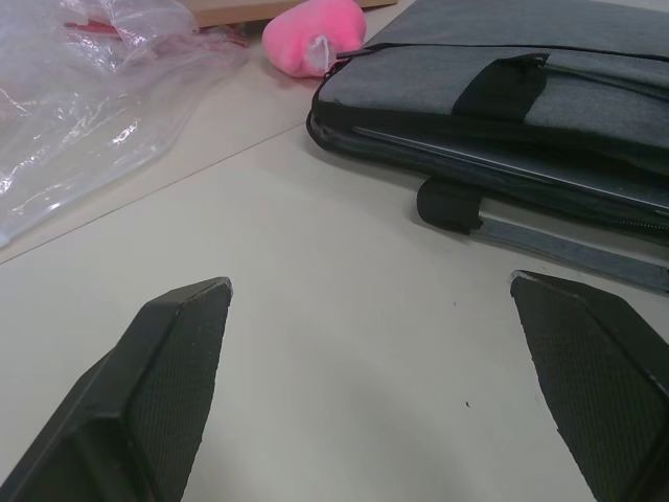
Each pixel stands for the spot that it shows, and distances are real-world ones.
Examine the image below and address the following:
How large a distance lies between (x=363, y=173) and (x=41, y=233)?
19.6cm

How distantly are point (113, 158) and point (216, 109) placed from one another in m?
0.108

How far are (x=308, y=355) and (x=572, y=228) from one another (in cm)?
16.0

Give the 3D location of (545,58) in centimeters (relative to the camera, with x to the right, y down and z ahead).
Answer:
(12.7, -11.6, 24.4)

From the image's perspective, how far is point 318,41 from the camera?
342mm

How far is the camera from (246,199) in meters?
0.262

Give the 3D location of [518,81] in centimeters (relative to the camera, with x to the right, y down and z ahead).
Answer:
(10.7, -9.8, 23.5)

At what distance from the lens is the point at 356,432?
0.495ft

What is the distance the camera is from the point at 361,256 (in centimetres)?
22.1

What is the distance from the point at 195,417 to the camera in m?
0.077

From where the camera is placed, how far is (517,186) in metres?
0.224

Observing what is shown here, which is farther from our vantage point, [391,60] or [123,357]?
[391,60]

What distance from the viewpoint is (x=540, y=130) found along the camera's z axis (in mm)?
211

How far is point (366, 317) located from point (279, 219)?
0.088 meters

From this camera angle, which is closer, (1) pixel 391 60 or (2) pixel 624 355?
(2) pixel 624 355

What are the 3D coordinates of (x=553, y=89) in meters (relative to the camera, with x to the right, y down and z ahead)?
(0.123, -0.090, 0.227)

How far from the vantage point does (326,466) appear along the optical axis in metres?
0.142

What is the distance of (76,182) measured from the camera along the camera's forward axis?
25.3 centimetres

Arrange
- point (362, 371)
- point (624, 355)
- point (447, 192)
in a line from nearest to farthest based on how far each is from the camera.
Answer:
point (624, 355) → point (362, 371) → point (447, 192)

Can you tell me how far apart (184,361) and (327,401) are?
10.0 cm

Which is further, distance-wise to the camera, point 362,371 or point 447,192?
point 447,192

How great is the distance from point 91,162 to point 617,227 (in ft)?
1.034

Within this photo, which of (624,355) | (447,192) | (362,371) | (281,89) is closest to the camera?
(624,355)
